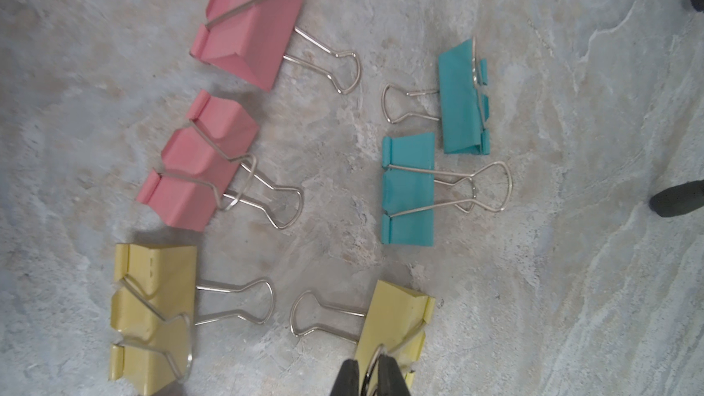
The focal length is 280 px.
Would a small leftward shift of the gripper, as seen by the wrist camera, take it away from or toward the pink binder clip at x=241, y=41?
Toward.
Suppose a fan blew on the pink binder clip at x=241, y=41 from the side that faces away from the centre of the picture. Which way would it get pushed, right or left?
Right.
